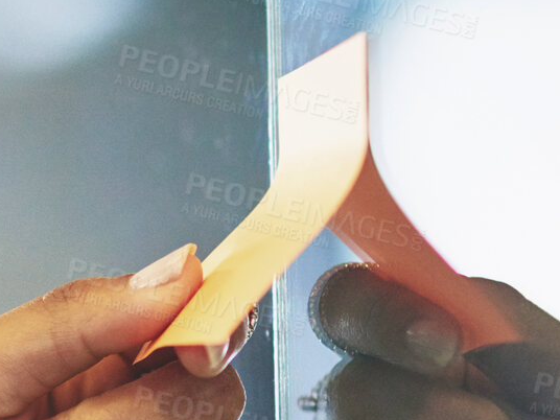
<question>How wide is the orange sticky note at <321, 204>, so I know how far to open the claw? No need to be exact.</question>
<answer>The orange sticky note at <321, 204> is roughly 7 cm across.</answer>
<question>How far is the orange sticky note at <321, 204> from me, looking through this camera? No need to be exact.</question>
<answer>From the lens, the orange sticky note at <321, 204> is about 29 cm away.</answer>
